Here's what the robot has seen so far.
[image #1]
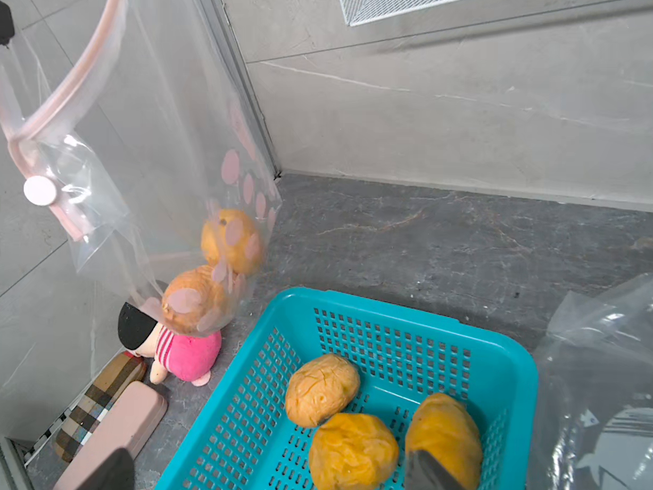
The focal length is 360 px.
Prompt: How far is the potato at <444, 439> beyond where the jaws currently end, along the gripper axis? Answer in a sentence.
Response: Ignoring sideways offset, the potato at <444, 439> is ahead of the fingertips along the gripper's pointing direction by 5.8 in.

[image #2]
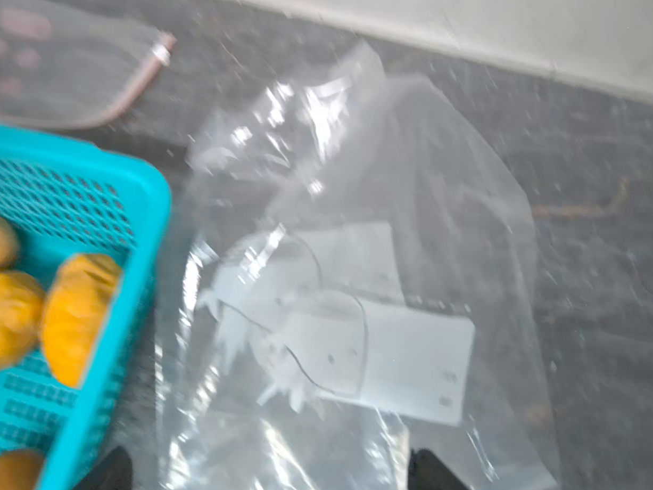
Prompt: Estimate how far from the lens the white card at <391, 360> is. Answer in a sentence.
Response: The white card at <391, 360> sits 11.1 in from the camera.

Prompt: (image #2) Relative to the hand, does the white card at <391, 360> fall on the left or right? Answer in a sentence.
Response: Compared with the jaws, the white card at <391, 360> is off to the right.

